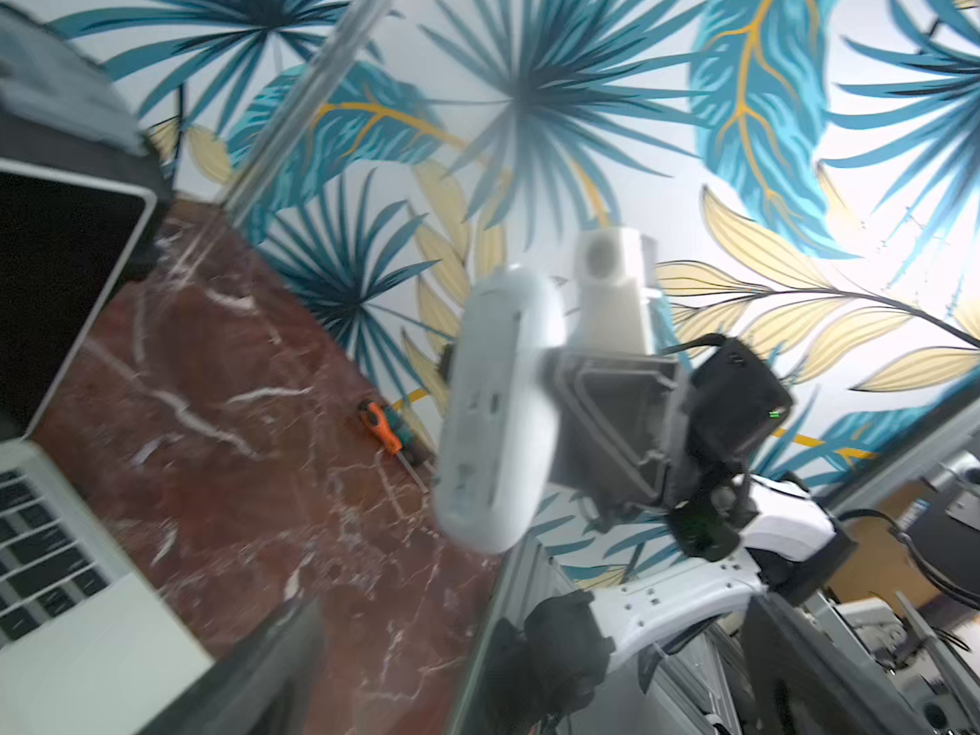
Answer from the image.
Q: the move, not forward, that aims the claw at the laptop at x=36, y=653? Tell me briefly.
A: Roughly 28.7 cm left and 17.8 cm down.
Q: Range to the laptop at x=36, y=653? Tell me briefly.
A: It's 26.6 cm away.
